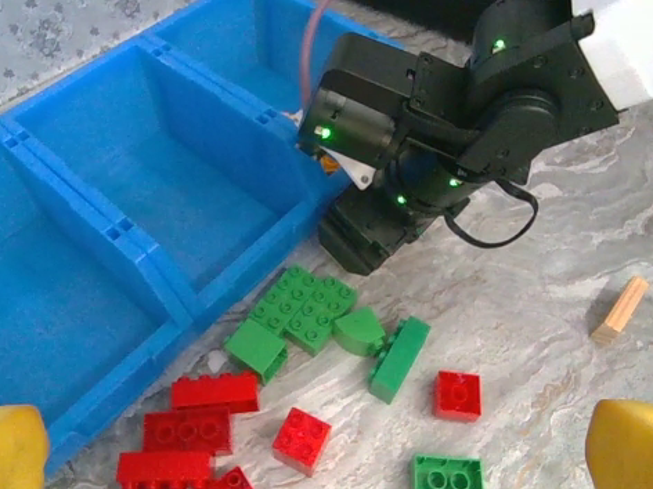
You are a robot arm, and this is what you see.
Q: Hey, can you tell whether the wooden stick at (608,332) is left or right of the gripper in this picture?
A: right
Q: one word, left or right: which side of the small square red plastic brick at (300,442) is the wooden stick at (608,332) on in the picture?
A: right
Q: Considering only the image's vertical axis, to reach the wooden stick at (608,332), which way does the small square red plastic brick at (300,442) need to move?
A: up
